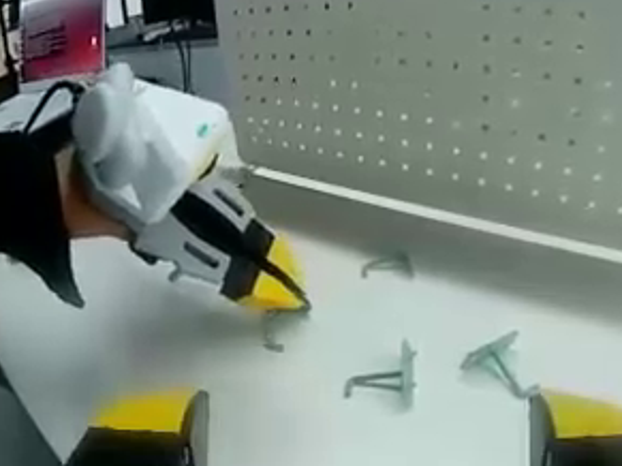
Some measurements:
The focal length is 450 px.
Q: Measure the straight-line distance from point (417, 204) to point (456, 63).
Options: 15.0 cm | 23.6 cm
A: 15.0 cm
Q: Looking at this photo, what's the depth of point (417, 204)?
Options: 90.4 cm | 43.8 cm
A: 43.8 cm
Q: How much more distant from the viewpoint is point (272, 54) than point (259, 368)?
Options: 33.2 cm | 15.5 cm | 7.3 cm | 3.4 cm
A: 15.5 cm
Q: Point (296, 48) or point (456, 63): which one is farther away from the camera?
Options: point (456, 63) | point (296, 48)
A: point (296, 48)
